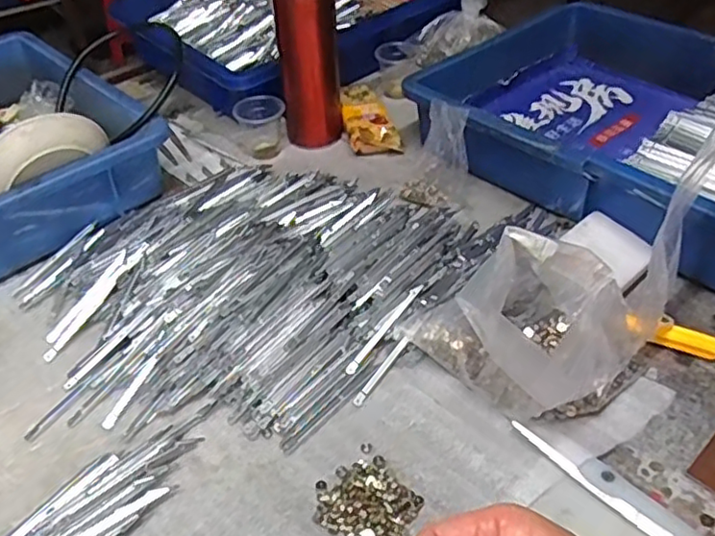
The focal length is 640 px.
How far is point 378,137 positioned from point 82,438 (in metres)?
0.385

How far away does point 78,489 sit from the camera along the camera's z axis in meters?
0.379

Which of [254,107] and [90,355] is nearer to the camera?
[90,355]

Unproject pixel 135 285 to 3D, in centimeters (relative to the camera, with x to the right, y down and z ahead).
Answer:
(-16.8, 1.4, 48.5)

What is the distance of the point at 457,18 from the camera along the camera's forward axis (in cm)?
75.5

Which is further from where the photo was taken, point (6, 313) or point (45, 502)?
point (6, 313)

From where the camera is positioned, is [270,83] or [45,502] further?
[270,83]

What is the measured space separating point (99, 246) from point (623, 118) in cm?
52.4

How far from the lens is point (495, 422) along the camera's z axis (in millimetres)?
404

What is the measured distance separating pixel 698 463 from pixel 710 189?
0.231m

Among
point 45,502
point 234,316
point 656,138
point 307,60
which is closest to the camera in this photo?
point 45,502

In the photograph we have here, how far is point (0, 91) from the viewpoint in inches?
26.63

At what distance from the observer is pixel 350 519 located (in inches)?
14.26

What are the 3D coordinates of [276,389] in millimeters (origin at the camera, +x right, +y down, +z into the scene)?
(-54, 81, 423)

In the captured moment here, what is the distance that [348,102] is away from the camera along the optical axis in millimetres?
683

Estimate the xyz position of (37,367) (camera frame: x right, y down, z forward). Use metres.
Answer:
(-0.232, 0.072, 0.463)

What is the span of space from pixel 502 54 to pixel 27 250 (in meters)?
0.511

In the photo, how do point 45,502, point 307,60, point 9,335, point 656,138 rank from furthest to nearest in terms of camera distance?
point 307,60 → point 656,138 → point 9,335 → point 45,502

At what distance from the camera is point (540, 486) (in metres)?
0.368

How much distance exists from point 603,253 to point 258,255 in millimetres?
261

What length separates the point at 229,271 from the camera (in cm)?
47.2

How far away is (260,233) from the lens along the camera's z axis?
1.648 ft

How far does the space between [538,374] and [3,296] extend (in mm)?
417
